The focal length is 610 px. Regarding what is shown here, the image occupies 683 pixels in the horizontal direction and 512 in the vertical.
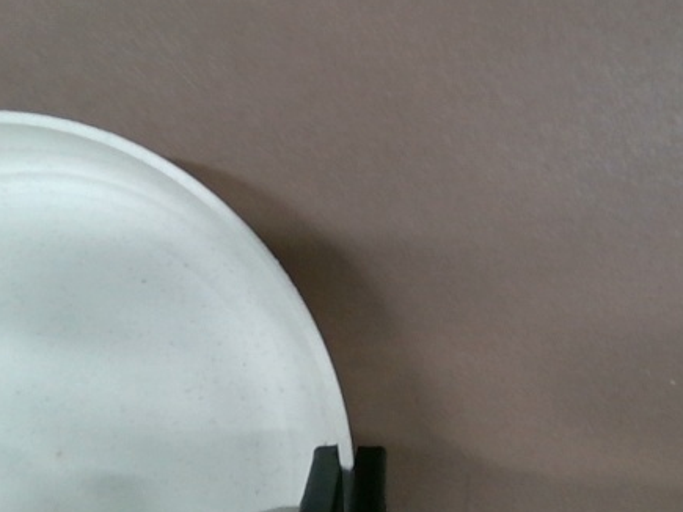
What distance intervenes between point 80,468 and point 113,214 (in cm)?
7.7

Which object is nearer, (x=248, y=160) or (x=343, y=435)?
(x=343, y=435)

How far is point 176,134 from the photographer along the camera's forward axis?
0.592 feet

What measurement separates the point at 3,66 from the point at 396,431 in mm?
158

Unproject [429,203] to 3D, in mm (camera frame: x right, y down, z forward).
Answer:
(25, -15, 171)

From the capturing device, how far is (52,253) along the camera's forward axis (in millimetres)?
174

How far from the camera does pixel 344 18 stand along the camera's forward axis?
170 millimetres

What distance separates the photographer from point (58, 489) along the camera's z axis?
186mm

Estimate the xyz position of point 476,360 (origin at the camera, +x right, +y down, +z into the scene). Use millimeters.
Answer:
(39, 30, 173)

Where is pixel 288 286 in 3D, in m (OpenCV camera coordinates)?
(-0.013, 0.008, 0.154)

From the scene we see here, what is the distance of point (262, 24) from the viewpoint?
0.17 m

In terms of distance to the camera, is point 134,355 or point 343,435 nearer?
point 343,435

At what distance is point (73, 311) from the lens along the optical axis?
0.581 feet

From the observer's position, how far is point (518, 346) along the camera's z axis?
171 mm

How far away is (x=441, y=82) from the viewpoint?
0.550ft

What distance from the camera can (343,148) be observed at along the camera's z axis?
174 millimetres

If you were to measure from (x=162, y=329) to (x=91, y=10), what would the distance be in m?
0.09

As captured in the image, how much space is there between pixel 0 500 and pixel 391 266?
0.14 meters

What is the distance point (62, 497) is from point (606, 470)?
16.1 centimetres

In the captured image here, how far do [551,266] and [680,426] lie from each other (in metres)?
0.06
